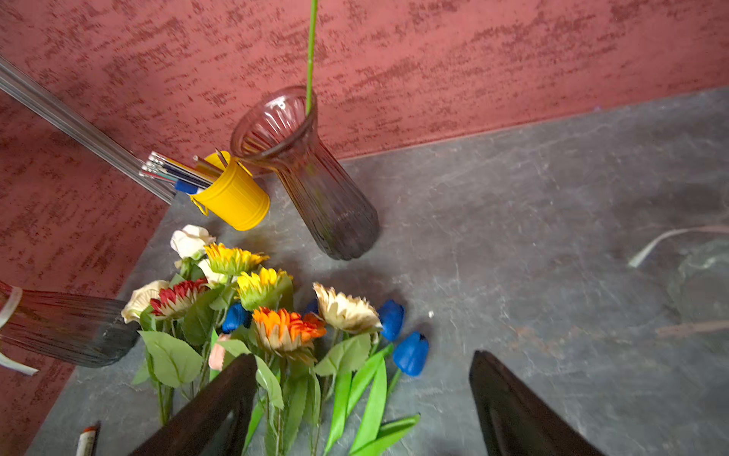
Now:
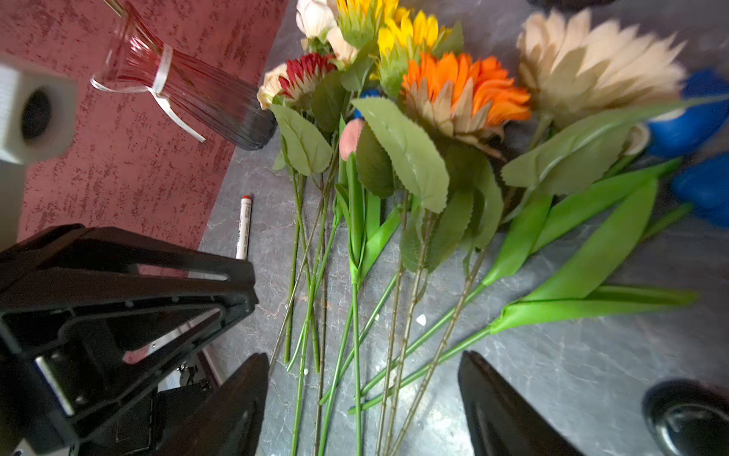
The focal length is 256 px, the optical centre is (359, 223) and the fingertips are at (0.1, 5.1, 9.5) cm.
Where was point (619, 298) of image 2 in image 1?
[390, 432]
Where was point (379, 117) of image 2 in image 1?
[235, 350]
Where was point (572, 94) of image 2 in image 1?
[338, 322]
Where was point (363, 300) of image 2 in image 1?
out of view
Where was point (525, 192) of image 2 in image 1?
[333, 377]
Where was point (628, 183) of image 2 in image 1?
[377, 360]
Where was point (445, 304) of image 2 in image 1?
out of view
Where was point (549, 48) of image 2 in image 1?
[324, 300]
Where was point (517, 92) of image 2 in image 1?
[311, 327]
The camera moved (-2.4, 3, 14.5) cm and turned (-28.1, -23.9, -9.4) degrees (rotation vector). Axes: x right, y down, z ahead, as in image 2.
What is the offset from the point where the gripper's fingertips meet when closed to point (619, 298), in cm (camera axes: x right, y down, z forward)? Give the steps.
Match in image 1: (390, 432)
Lens distortion: small
Without the rotation = (390, 432) rotated by (28.1, 23.9, 9.4) degrees = (468, 294)
Parallax in x = 468 − 619 = -151 px
Pixels from centre = 468 − 359 = 109 px
Depth = (focal length × move right − pixels from centre × move ahead) ÷ parallax = (256 × (-2.4) − 109 × 14.5) ÷ (-151) = (-614.4 − 1580.5) ÷ (-151) = -2194.9 ÷ (-151) = 14.5 cm
Right of the camera ≈ 14.8 cm
Down from the camera ≈ 4.0 cm
Offset = (right, down, depth) − fingertips = (14.8, 4.0, 14.5) − (0.1, 5.1, 9.5) = (14.7, -1.1, 5.0) cm
Between the fingers? no
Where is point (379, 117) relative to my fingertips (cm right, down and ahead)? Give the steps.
Match in image 1: (235, 350)
Lens distortion: small, but non-square pixels can throw off triangulation
Depth ≈ 17.8 cm
Right of the camera ≈ 1.4 cm
Down from the camera ≈ -6.8 cm
Offset = (right, down, depth) − fingertips = (1.4, -6.8, 17.8) − (0.1, 5.1, 9.5) = (1.3, -11.9, 8.3) cm
Between the fingers? no
